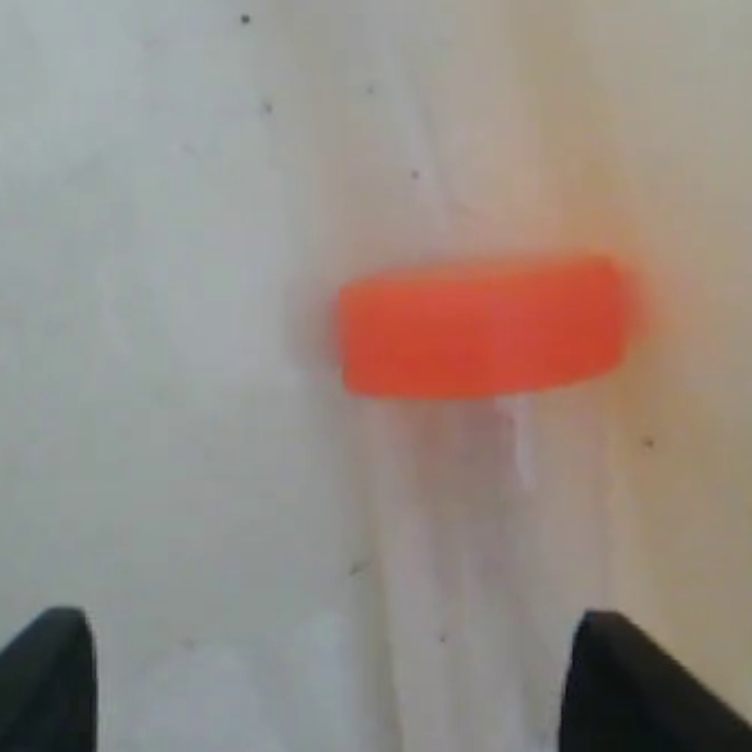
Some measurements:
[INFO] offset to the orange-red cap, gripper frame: Right: 12 mm; up: 30 mm; forward: 26 mm
